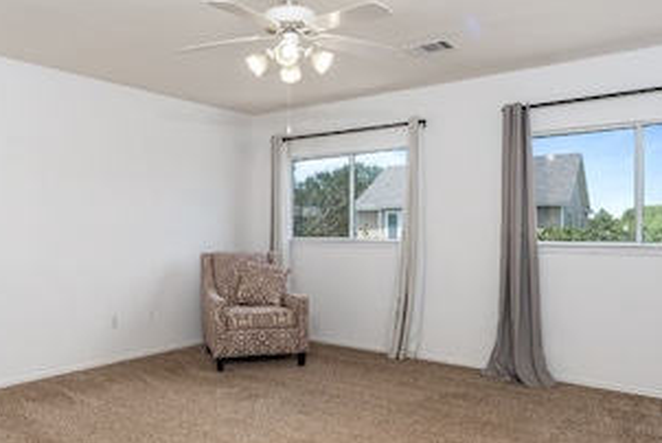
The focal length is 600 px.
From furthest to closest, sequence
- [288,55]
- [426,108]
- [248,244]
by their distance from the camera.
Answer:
1. [248,244]
2. [426,108]
3. [288,55]

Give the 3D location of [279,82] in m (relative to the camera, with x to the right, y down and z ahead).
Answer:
(-0.48, -1.22, 5.23)

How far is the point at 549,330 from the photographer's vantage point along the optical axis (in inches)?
194

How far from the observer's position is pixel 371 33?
156 inches

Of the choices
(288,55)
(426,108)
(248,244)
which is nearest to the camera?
(288,55)

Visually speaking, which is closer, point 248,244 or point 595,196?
point 595,196

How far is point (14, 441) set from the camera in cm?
319

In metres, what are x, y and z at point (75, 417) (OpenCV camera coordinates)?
(-1.65, 1.26, 3.63)

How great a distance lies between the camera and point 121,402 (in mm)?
3990

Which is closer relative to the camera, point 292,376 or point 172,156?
point 292,376

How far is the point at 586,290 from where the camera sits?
15.8 feet

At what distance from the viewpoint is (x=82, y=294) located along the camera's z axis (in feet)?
15.9

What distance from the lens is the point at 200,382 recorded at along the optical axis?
4.54m

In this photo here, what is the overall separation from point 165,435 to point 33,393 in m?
1.38

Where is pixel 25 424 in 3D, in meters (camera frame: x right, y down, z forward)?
(-1.90, 1.26, 3.47)

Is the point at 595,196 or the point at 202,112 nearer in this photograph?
the point at 595,196

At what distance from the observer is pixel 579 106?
16.0 feet

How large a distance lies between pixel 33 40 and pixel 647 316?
4.77 m

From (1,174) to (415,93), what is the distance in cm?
362

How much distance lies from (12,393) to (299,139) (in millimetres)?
3681

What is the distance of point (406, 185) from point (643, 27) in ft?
7.21

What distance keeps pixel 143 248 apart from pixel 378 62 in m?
2.68

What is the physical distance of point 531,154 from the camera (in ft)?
16.4
